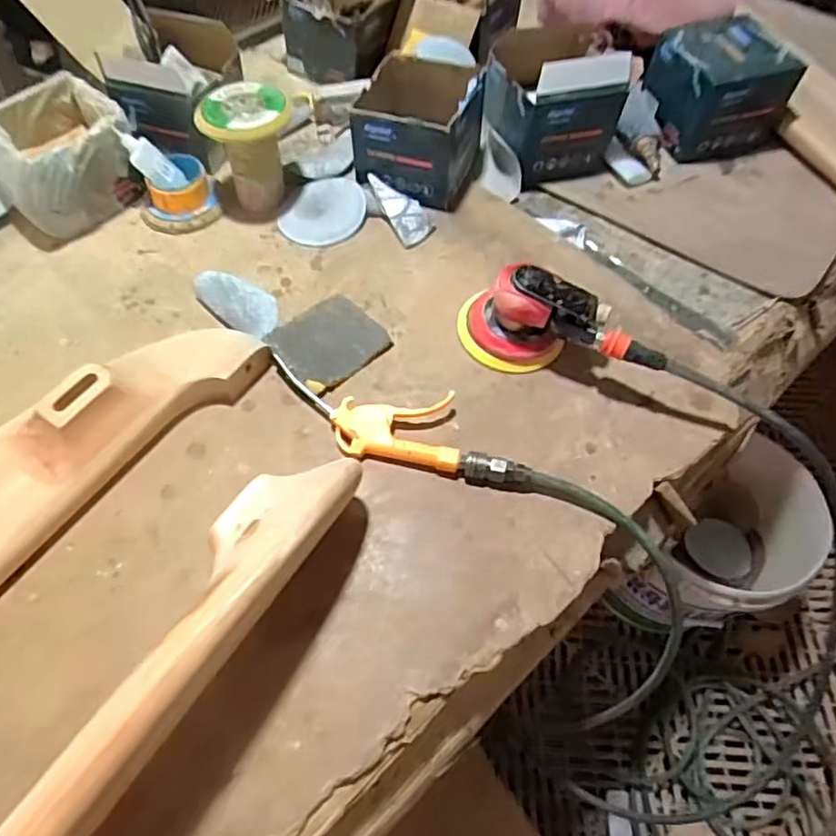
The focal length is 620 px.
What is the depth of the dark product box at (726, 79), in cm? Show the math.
Edge pixels: (645, 71), (806, 71)
True size ≈ 22.1 cm
Size in the image = 806 − 645 = 161 px
Depth = focal length × true size ÷ size in the image = 620 × 22.1 ÷ 161 = 85.1 cm
